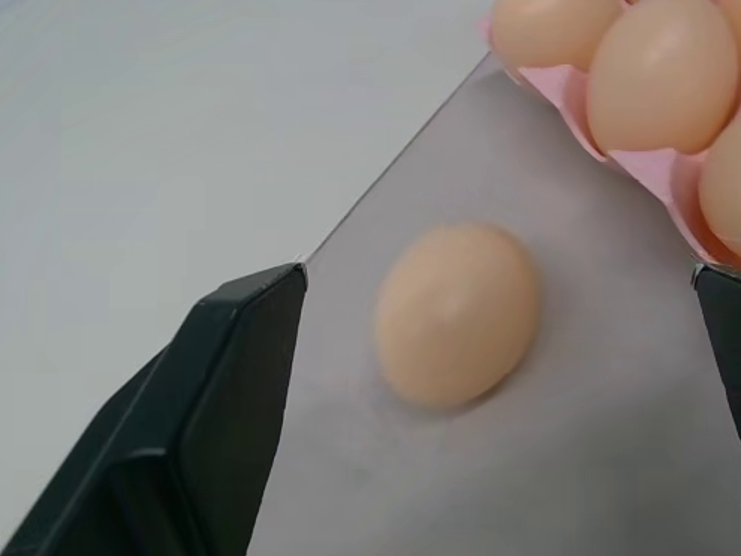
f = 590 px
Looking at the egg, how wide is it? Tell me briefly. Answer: Around 1.6 in, I'd say.
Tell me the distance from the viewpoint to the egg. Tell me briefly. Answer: Its depth is about 5.3 in.
